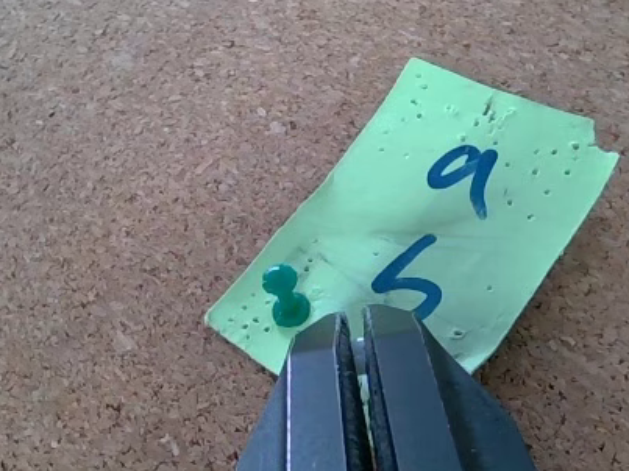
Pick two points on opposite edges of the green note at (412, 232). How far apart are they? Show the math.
Physical size ≈ 5.4 cm
Opposite edges: (332, 168), (517, 317)
Size in pixels = √((517 - 332)² + (317 - 168)²) = 238 px
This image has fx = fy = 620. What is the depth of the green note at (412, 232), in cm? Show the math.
Distance from the camera = focal length × physical size / size in pixels = 620 × 5.4 / 238 = 14.1 cm
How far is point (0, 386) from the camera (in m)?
0.132
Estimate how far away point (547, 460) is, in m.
0.112
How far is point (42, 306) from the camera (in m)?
0.139
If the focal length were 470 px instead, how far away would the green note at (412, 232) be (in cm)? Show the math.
Distance from the camera = focal length × physical size / size in pixels = 470 × 5.4 / 238 = 10.7 cm
